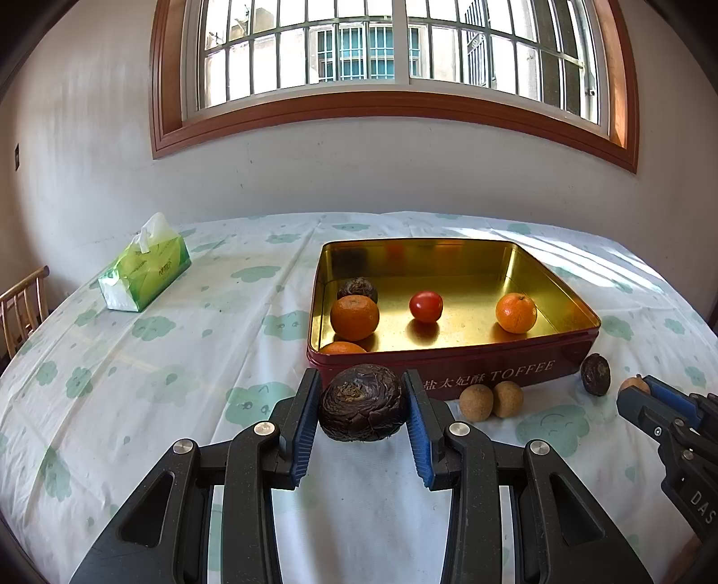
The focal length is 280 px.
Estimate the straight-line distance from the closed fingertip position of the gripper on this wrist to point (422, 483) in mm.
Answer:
76

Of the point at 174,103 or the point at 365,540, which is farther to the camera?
the point at 174,103

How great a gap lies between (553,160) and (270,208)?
2.571 ft

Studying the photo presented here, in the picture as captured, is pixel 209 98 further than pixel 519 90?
Yes

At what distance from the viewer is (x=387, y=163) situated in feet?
1.987

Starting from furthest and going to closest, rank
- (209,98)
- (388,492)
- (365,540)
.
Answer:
1. (209,98)
2. (388,492)
3. (365,540)

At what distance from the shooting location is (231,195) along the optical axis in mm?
674

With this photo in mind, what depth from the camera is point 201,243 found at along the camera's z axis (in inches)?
18.39

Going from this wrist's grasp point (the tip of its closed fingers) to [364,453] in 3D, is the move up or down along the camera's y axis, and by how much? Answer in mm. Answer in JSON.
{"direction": "down", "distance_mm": 55}

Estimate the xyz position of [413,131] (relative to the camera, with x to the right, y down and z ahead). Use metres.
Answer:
(0.125, -0.409, 0.554)

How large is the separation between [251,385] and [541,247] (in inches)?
19.77

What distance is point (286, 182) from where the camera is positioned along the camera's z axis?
0.649 meters

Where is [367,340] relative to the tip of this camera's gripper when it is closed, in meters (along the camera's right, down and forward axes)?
(0.006, -0.004, 0.106)

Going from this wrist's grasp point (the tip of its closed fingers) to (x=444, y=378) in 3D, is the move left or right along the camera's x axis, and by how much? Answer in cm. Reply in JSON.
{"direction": "right", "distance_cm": 5.3}

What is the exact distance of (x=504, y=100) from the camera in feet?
1.755

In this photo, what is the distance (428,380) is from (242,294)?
237 millimetres

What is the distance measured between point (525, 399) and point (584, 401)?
0.194 feet

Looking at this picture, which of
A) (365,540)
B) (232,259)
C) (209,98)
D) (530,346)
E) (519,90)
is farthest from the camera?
(209,98)

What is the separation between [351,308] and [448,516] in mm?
167

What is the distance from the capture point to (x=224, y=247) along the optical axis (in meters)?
0.436

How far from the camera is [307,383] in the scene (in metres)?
0.106

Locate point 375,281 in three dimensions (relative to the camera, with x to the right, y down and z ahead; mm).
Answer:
(17, -26, 316)

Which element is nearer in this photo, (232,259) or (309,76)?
(232,259)

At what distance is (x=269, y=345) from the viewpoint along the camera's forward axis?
9.12 inches

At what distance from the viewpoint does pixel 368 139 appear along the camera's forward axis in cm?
57.6

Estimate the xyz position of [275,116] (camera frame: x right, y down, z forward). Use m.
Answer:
(-0.214, -0.466, 0.547)

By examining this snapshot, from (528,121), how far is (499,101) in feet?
0.415
